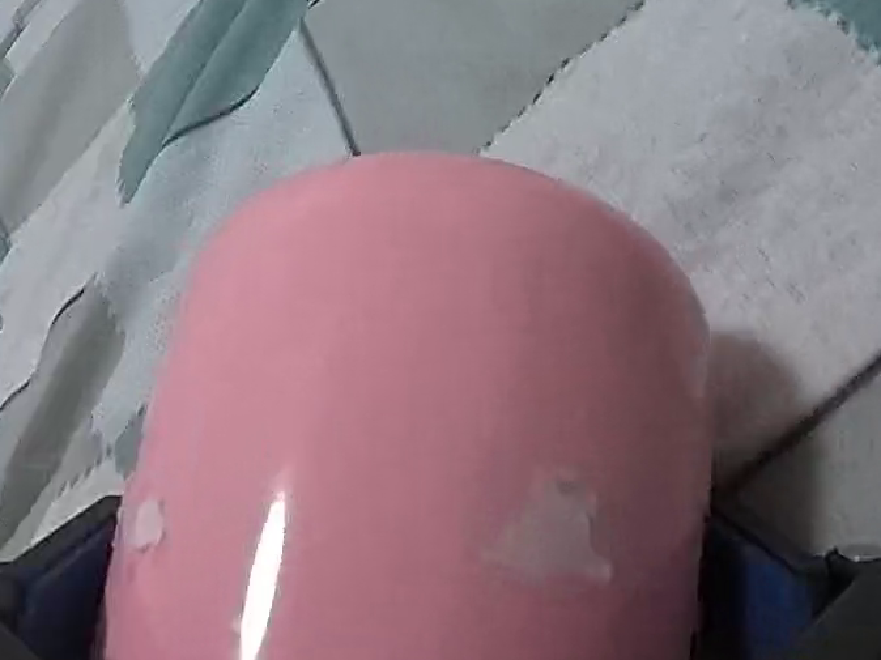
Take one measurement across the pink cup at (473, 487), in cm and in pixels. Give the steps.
True span ≈ 7.0 cm
Edges: (137, 459), (708, 508)
Span in pixels = √((708 - 137)² + (508 - 459)²) = 573 px
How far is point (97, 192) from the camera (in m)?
0.356
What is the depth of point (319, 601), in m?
0.095
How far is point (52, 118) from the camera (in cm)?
42.8
